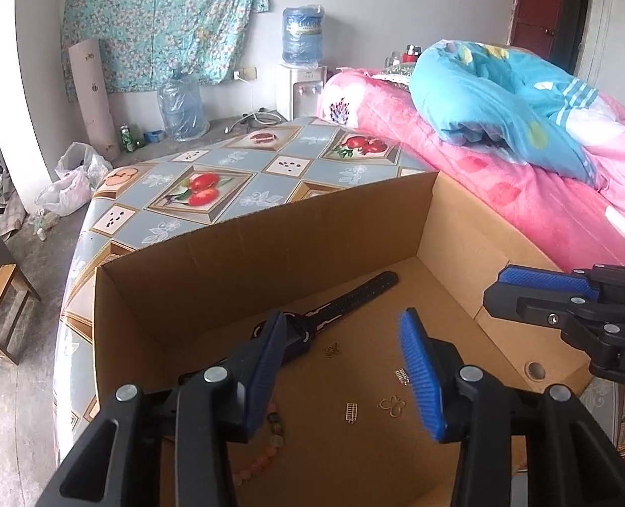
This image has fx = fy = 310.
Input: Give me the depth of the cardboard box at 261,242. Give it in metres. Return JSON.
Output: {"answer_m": 0.24}
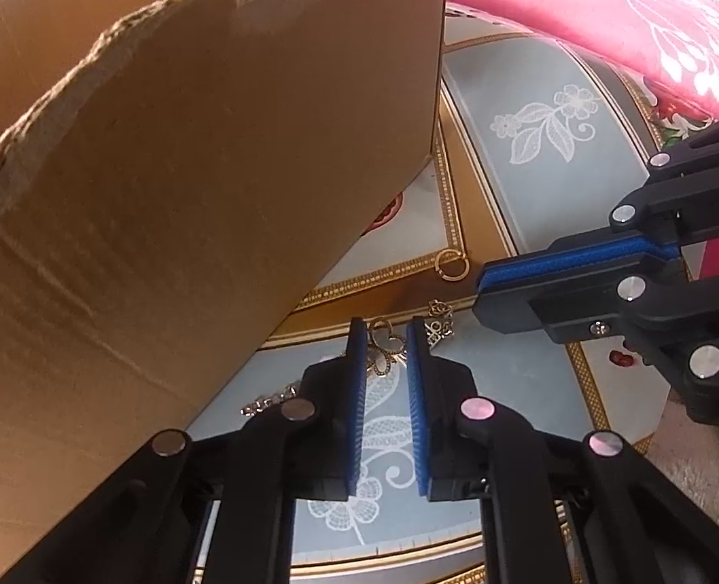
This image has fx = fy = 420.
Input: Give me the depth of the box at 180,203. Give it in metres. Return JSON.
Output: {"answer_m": 0.08}
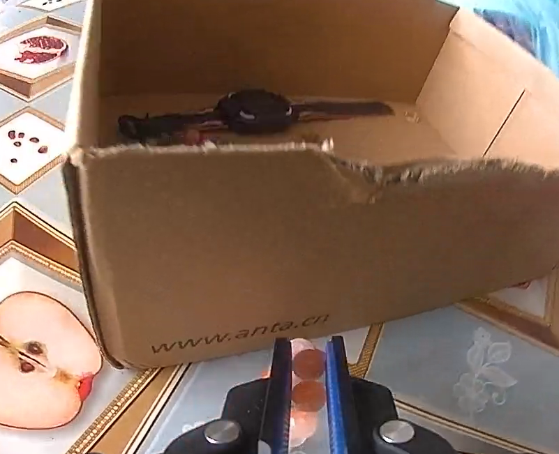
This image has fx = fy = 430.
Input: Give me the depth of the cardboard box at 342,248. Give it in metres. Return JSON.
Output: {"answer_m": 0.14}
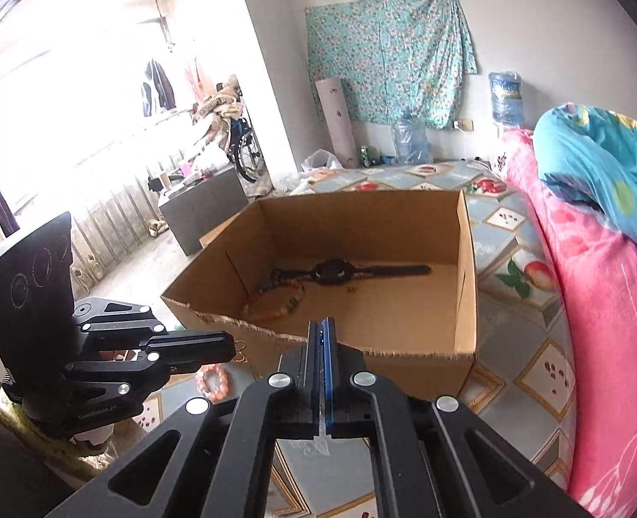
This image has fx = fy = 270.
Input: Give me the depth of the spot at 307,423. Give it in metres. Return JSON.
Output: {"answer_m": 0.07}
